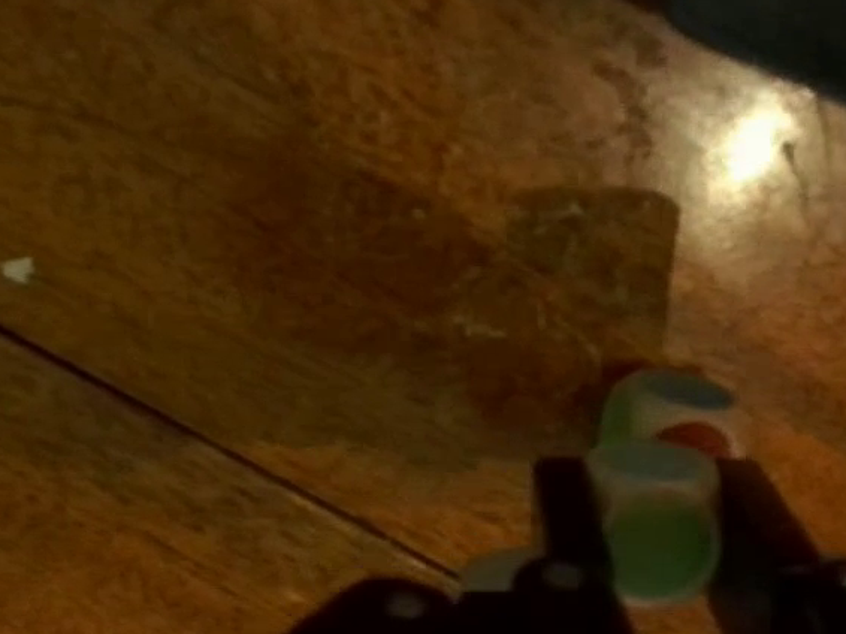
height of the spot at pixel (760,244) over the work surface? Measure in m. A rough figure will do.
0.00 metres

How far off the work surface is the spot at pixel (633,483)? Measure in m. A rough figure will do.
0.04 metres

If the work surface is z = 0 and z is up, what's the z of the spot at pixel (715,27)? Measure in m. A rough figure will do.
0.03 metres

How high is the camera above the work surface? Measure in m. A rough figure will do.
0.17 metres

